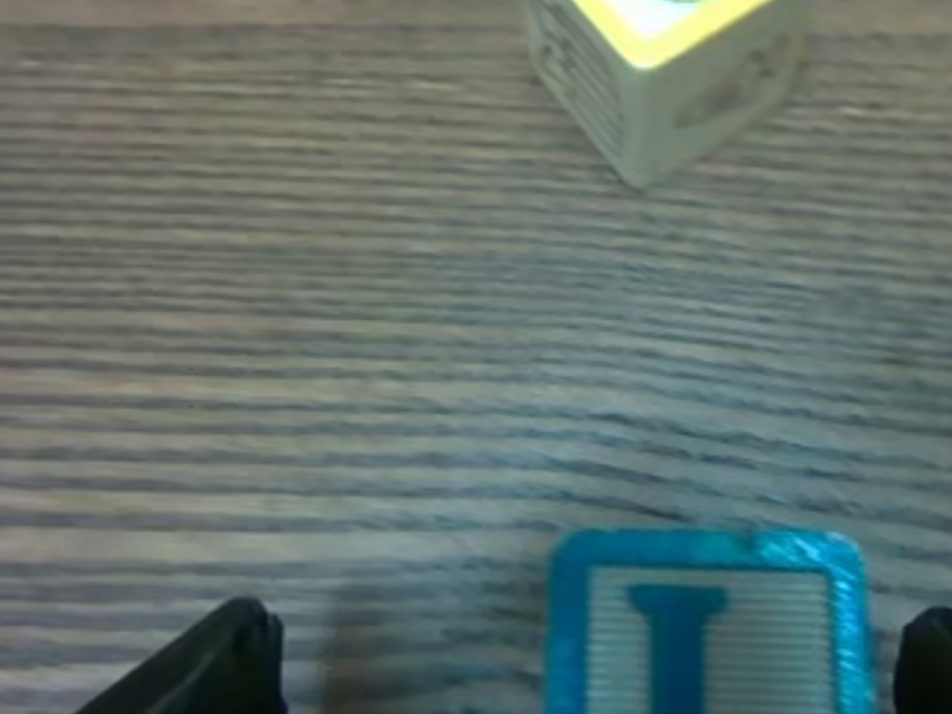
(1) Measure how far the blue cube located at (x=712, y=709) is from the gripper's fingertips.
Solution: 12 mm.
